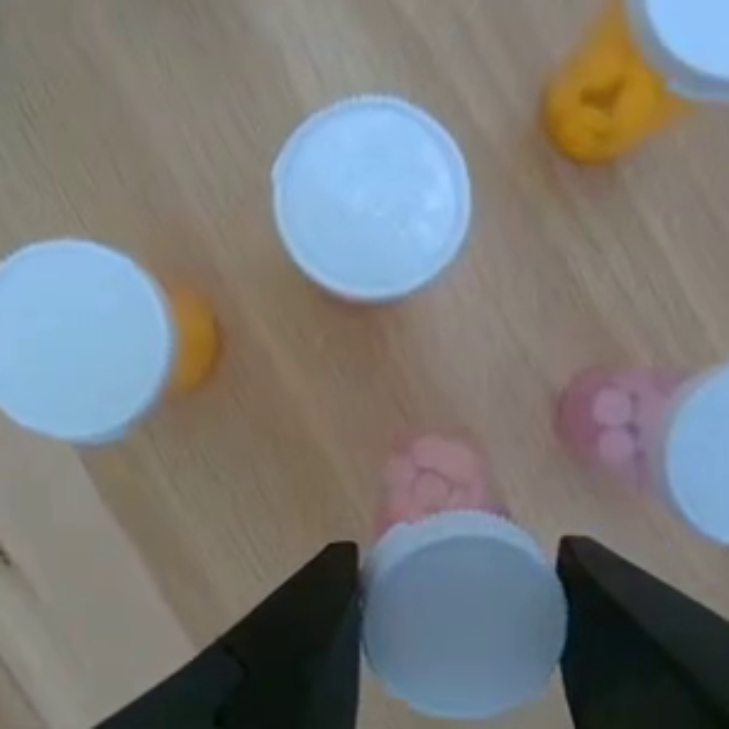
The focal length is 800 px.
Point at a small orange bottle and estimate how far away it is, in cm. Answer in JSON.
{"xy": [676, 52], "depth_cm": 10.4}
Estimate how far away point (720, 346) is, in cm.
17.0
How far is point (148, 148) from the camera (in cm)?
15.9
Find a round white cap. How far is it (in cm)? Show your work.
Position in the image: (463, 595)
Opposite edges: (464, 512), (464, 717)
Size in pixels = 717 - 512 = 205 px
Real size ≈ 2.6 cm
Distance from the camera = focal length × real size / size in pixels = 800 × 2.6 / 205 = 10.1 cm
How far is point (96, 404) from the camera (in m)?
0.105
